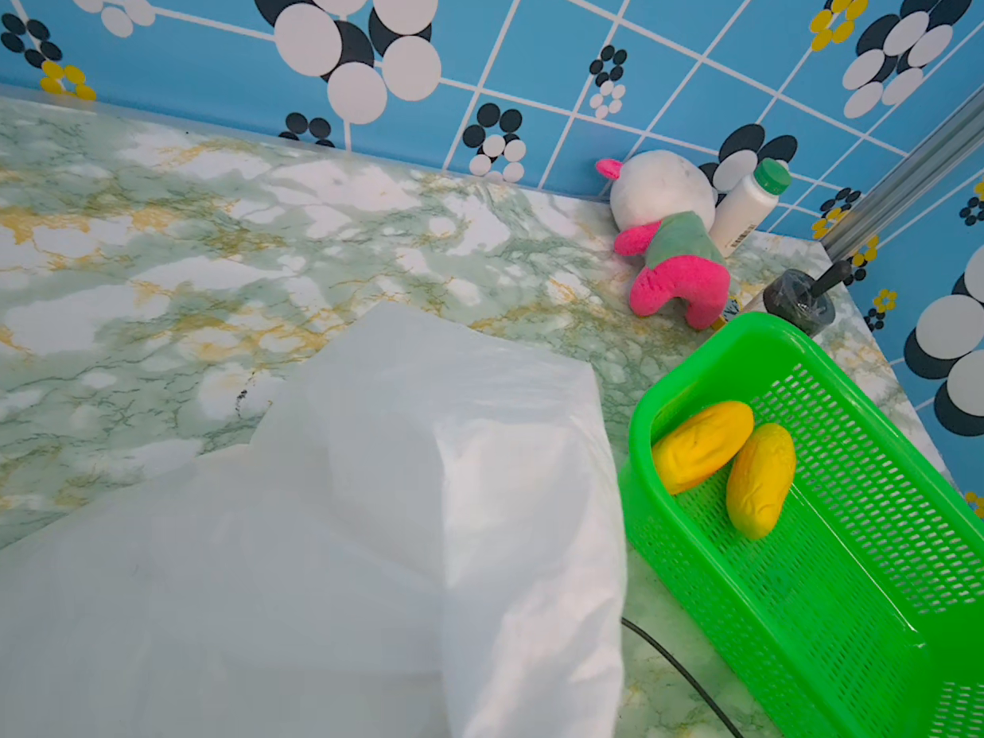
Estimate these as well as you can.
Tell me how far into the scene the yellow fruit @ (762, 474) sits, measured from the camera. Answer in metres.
about 0.451 metres
